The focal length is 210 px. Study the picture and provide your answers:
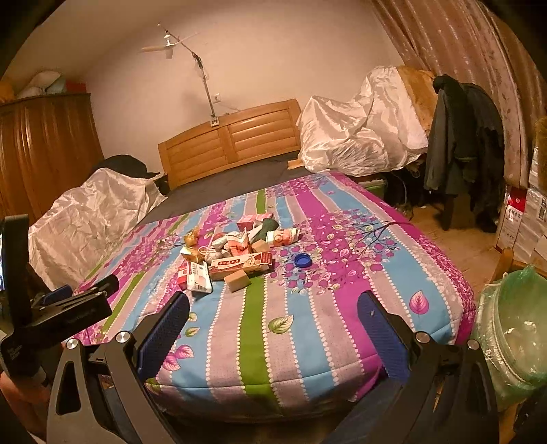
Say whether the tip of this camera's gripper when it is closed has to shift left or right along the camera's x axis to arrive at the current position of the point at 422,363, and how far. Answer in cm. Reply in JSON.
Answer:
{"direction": "right", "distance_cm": 5.2}

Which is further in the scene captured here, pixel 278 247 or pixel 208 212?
pixel 208 212

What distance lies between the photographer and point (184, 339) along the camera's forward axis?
35.9cm

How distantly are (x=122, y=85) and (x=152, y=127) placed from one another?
2.624 feet

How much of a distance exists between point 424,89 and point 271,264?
177.3cm

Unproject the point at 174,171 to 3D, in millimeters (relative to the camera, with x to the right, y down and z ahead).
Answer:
(-1062, -667, 2015)

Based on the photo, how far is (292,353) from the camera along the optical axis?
0.29 meters

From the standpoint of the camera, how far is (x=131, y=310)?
1.563 ft

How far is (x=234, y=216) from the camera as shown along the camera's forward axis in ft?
3.05

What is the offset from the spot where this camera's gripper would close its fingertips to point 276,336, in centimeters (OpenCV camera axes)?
(0.4, 14.0, 20.0)

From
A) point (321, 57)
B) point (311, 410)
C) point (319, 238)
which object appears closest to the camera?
point (311, 410)

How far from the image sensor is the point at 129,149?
6.200 ft

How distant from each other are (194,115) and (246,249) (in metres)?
1.90

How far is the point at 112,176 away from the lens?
150.8cm

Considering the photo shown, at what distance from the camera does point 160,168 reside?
6.648 feet

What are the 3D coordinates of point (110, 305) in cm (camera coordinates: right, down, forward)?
(-54.1, 23.9, 51.5)

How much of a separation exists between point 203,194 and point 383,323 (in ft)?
4.99

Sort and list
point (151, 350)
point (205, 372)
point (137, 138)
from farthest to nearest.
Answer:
1. point (137, 138)
2. point (205, 372)
3. point (151, 350)

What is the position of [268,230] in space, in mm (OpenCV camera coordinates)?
(-13, -8, 641)

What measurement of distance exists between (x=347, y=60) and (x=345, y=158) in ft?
4.45

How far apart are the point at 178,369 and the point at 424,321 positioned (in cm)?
43.5

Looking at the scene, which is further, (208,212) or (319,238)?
(208,212)

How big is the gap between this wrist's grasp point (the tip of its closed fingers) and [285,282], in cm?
33.0

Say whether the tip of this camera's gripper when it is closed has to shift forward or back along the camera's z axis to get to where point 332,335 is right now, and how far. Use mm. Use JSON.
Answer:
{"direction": "forward", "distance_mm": 173}

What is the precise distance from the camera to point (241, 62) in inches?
61.53

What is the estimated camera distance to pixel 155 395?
279 millimetres

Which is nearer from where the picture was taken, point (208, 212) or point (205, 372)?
point (205, 372)
